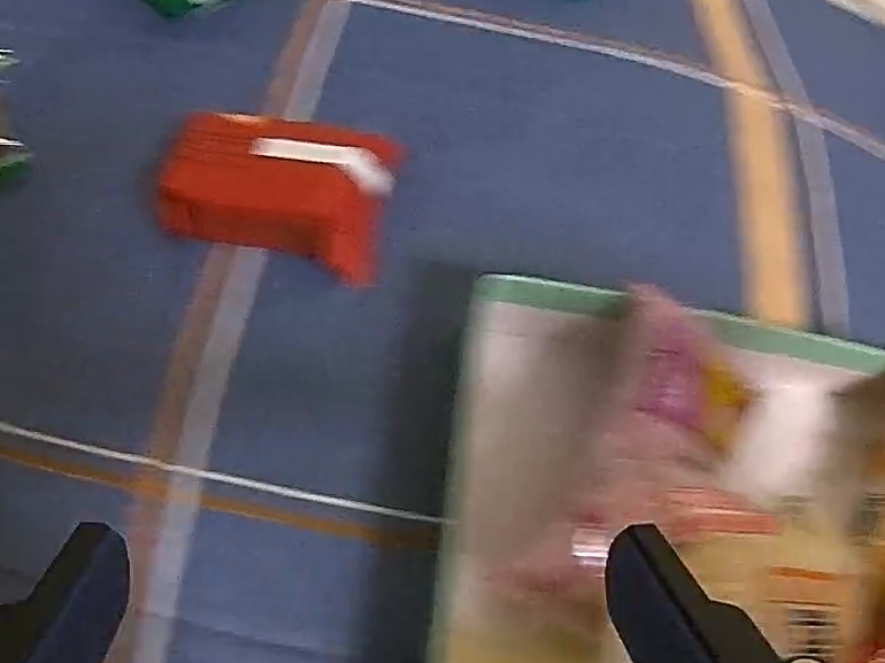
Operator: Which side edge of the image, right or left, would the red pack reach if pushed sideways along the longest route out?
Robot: right
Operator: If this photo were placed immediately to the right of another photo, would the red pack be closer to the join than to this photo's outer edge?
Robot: yes
